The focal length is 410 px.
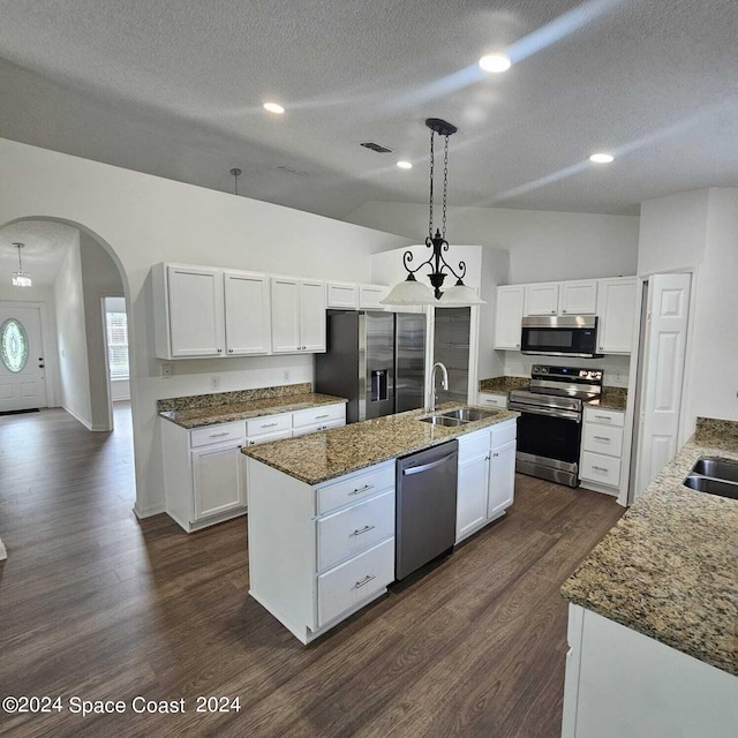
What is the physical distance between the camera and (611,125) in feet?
7.65

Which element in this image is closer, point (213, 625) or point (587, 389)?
point (213, 625)

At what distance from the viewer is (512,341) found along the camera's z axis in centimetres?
492

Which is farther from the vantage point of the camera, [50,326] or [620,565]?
[50,326]

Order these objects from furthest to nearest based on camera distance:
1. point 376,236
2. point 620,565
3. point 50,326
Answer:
point 50,326 → point 376,236 → point 620,565

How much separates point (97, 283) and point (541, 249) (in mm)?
6415

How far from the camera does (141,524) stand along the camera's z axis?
3.48 m

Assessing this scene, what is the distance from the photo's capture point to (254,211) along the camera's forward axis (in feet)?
13.6

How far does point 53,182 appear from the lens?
3.02 meters

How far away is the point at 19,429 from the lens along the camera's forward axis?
6688 mm

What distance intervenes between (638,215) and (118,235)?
4.92 metres

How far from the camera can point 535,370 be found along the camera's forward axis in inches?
196

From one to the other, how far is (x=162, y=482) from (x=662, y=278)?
465 centimetres

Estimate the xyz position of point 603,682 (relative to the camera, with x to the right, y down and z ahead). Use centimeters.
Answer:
(69, 92, 120)

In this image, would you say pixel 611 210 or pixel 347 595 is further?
pixel 611 210

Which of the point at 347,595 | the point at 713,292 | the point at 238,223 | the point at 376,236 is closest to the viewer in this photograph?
the point at 347,595

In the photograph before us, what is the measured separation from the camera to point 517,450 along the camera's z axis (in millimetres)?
4727

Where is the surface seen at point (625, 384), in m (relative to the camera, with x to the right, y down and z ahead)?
(2.73, 0.17, 4.36)

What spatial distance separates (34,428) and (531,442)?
7.69 metres

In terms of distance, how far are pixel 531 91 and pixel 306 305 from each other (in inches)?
106

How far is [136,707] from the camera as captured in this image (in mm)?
1814

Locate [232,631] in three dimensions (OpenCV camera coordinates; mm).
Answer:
(-753, 1445, 2258)

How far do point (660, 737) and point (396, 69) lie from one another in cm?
275
